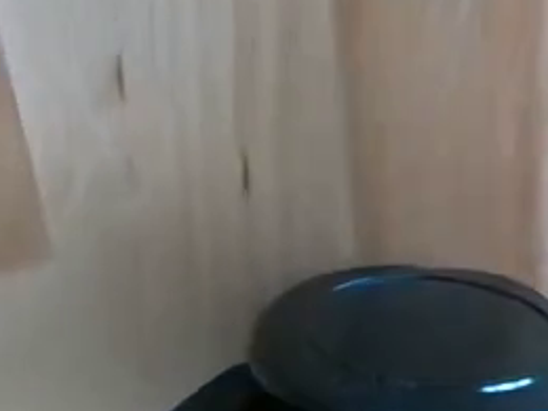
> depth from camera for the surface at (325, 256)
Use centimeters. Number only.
10.4
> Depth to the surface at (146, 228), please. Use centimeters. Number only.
10.1
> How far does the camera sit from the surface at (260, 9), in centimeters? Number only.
9.5
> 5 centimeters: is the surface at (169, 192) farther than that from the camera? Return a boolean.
True
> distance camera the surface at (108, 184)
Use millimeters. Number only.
99
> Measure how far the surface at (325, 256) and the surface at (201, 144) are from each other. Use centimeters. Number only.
2.5
